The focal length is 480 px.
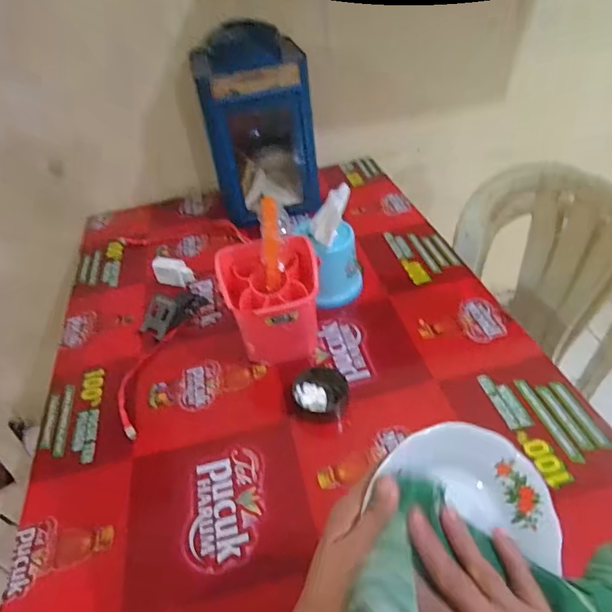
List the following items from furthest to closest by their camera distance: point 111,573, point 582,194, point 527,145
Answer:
point 527,145 > point 582,194 > point 111,573

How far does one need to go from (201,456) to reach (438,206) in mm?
1187

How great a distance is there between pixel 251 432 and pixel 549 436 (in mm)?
430

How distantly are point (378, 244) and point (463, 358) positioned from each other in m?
0.362

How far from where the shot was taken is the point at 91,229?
1.314 meters

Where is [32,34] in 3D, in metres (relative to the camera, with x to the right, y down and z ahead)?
(-0.658, -0.654, 1.148)

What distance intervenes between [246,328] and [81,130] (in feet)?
3.020

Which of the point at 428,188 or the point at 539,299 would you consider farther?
the point at 428,188

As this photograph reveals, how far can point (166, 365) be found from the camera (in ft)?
2.768

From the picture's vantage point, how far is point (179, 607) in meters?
0.548

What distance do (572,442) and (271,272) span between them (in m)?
0.505

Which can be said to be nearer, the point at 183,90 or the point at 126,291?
the point at 126,291

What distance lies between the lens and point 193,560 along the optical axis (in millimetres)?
581

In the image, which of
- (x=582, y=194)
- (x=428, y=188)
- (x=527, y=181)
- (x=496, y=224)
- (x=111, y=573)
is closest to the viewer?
(x=111, y=573)

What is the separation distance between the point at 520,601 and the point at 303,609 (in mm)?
144

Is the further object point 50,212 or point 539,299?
point 50,212

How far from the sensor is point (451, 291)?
0.917 m

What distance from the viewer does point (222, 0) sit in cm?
109.7

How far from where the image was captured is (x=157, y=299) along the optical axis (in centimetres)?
93.9

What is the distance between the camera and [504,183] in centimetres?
103.2

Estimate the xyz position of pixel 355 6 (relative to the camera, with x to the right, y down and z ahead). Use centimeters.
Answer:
(12.8, -77.9, 123.9)

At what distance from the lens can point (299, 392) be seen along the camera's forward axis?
0.724 metres

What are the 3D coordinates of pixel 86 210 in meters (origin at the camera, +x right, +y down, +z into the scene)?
(-0.646, -0.281, 1.404)
